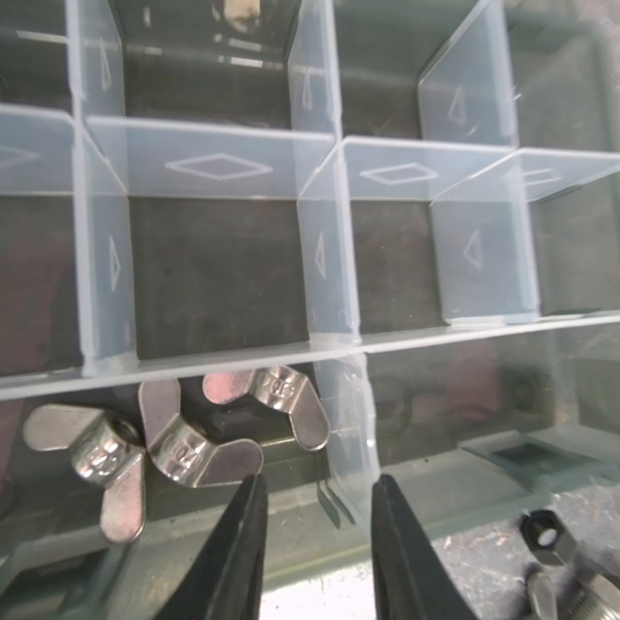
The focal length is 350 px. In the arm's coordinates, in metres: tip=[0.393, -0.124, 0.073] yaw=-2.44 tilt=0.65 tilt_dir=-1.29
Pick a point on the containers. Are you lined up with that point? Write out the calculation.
Containers: at (215, 160)
Going straight down, the gripper lands at: (271, 443)
Error right in the image ≈ -0.028 m
Error up in the image ≈ 0.097 m
Image right, in the arm's axes = (cos(yaw), sin(yaw)) = (cos(-2.44), sin(-2.44)) = (-0.764, -0.645)
Image up, in the arm's axes = (-sin(yaw), cos(yaw)) = (0.645, -0.764)
Move = error right · image right + error up · image up = -0.028 · (-0.764, -0.645) + 0.097 · (0.645, -0.764) = (0.084, -0.056) m
Target = tip + move = (0.393, -0.124) + (0.084, -0.056) = (0.477, -0.180) m
Length of the move = √(0.084² + (-0.056)²) = 0.101 m
Lined up (within 0.02 m)? 0.101 ≥ 0.02, so no
